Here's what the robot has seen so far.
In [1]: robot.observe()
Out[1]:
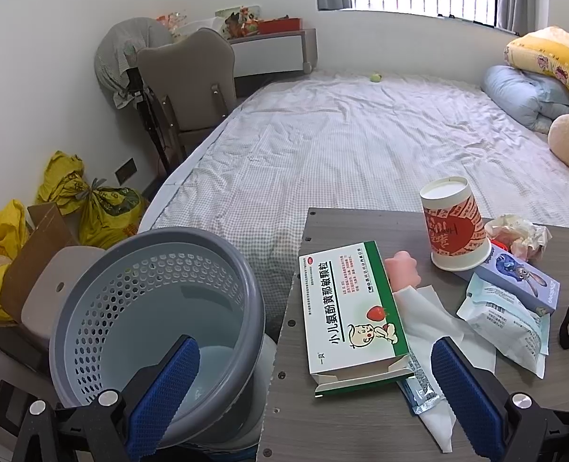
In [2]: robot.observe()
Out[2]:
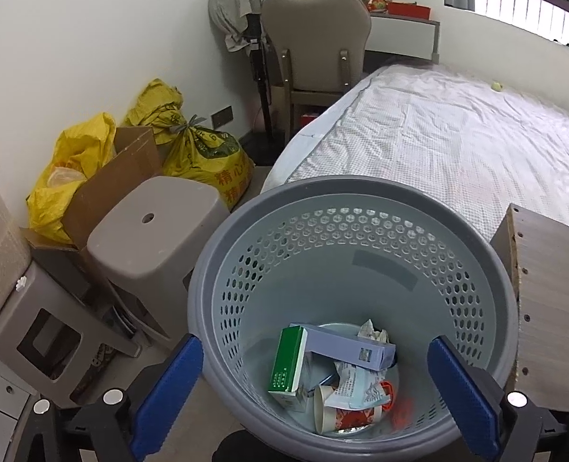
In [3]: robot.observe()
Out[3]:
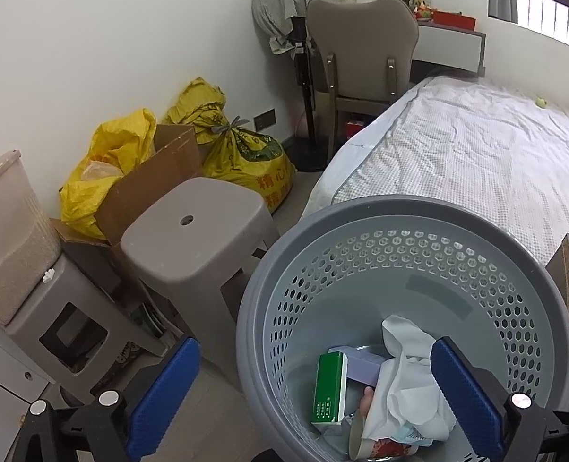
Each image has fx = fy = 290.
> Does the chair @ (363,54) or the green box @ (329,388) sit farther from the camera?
the chair
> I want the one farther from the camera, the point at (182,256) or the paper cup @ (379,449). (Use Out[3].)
the point at (182,256)
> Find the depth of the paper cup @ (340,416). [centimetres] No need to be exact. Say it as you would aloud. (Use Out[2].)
thirty centimetres
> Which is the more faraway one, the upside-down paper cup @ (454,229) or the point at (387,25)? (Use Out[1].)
the point at (387,25)
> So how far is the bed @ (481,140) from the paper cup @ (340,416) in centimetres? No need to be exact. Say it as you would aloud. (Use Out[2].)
seventy-two centimetres
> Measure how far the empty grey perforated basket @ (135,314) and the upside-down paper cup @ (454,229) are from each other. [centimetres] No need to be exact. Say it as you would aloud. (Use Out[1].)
forty-four centimetres
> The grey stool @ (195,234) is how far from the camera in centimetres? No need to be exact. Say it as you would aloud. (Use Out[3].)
fifty-six centimetres
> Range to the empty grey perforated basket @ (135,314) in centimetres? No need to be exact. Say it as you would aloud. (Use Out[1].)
thirty-nine centimetres
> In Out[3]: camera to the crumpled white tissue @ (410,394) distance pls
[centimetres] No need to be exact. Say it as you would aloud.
twenty-six centimetres
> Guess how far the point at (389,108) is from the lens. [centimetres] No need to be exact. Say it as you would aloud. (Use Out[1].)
ninety-four centimetres
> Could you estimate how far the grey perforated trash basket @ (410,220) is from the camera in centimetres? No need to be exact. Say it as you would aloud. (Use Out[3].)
twenty-seven centimetres
